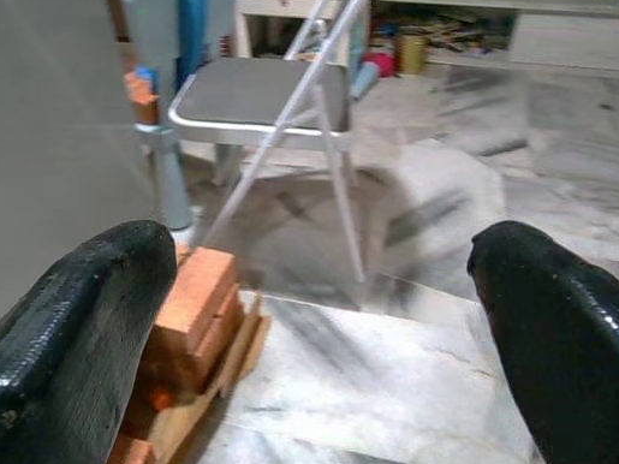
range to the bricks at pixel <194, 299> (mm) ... 897
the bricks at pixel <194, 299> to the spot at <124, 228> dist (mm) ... 837
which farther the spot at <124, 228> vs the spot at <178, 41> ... spot at <178, 41>
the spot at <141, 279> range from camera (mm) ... 84
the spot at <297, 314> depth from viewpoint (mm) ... 1137
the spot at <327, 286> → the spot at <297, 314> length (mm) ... 113
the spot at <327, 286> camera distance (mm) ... 1204
